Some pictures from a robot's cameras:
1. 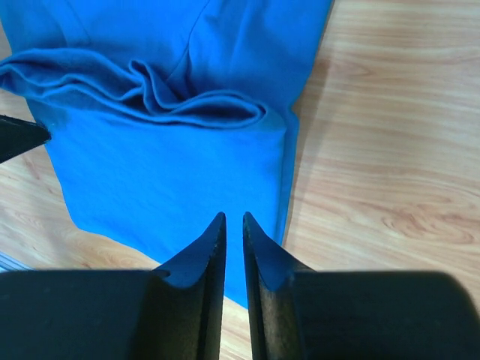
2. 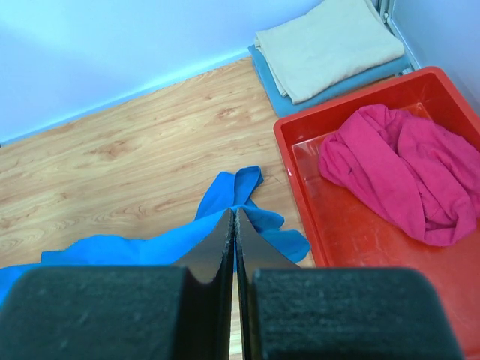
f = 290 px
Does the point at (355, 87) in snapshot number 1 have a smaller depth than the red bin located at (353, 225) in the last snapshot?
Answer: yes
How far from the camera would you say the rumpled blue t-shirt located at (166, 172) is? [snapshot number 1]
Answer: 21 cm
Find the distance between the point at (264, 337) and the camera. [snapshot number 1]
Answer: 7 cm
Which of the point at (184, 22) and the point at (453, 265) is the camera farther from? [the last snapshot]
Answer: the point at (184, 22)
